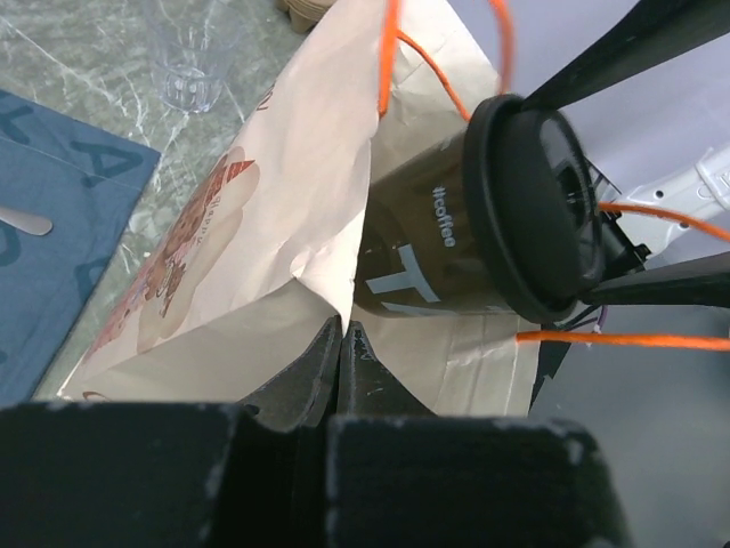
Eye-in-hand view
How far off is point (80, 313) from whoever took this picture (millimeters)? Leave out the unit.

351

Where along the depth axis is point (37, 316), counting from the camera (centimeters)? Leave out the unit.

33.5

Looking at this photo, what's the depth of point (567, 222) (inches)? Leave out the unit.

5.5

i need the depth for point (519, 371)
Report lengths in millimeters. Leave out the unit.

213

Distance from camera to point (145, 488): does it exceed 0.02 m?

Yes.

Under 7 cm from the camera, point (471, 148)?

No.

